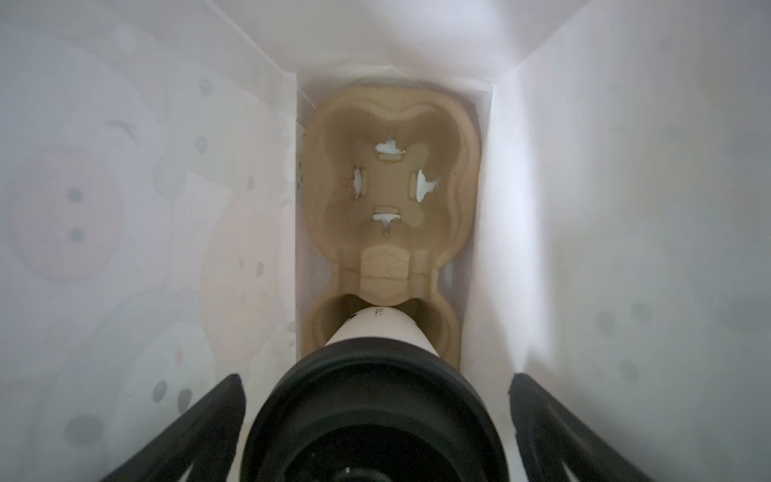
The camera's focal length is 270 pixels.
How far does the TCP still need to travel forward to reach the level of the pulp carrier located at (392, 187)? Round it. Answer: 10 cm.
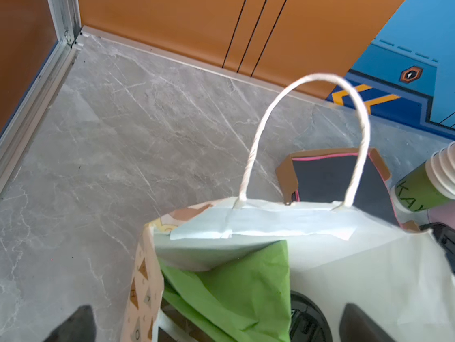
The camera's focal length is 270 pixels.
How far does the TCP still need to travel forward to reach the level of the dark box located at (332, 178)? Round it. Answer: 36 cm.
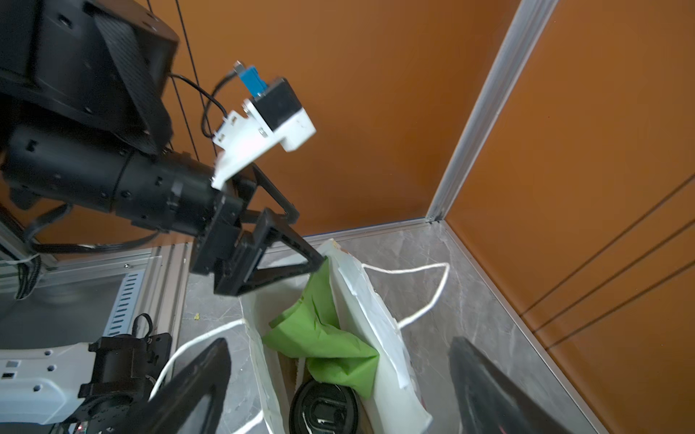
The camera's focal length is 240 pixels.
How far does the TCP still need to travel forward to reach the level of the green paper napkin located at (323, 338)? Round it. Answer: 13 cm.
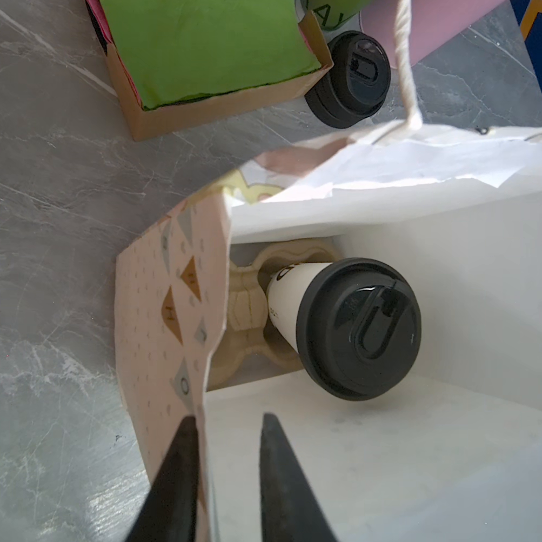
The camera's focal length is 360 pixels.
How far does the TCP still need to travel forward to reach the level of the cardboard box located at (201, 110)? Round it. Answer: 28 cm.
